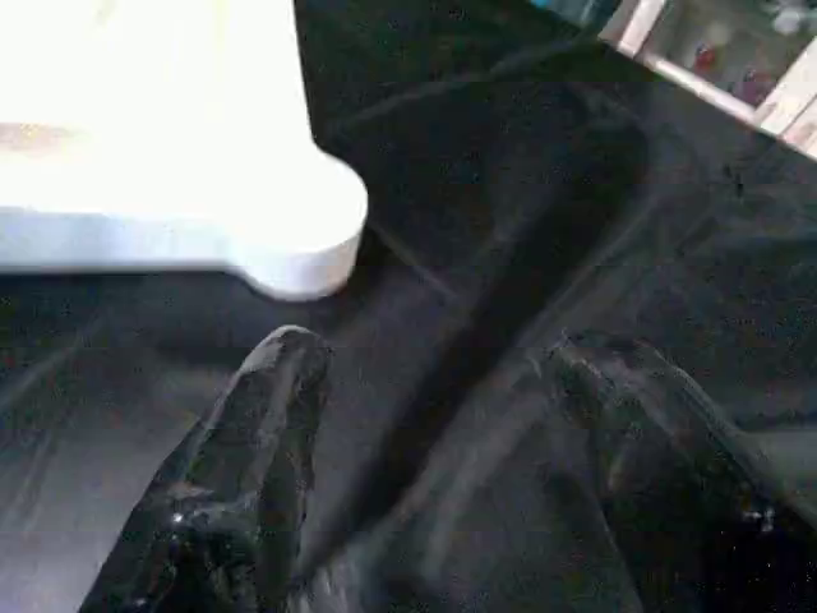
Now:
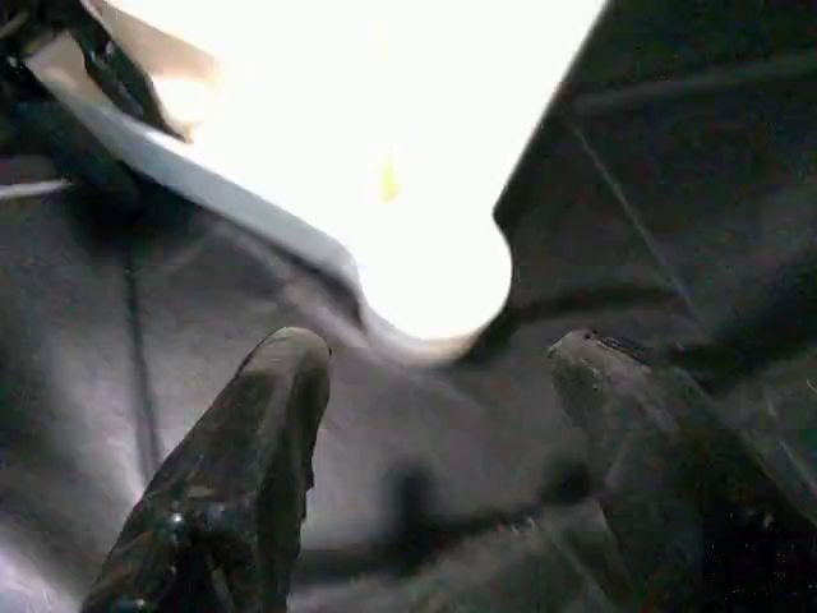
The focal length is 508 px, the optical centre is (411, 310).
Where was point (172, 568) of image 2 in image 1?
on the gripper
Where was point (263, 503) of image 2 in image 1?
on the gripper
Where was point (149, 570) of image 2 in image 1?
on the gripper
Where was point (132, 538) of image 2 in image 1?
on the gripper
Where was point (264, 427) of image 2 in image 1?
on the gripper
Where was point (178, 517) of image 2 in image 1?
on the gripper
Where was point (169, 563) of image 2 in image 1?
on the gripper
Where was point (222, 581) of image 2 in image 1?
on the gripper
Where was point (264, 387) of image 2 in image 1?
on the gripper
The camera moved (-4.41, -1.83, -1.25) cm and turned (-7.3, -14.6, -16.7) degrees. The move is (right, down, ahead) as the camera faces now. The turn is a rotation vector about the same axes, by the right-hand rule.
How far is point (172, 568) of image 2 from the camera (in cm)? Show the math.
Same point in image 1: it moves with the camera, so can't triangulate
Depth ≈ 5.0 cm
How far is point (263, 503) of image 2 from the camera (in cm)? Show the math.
Same point in image 1: it moves with the camera, so can't triangulate
Depth ≈ 5.8 cm
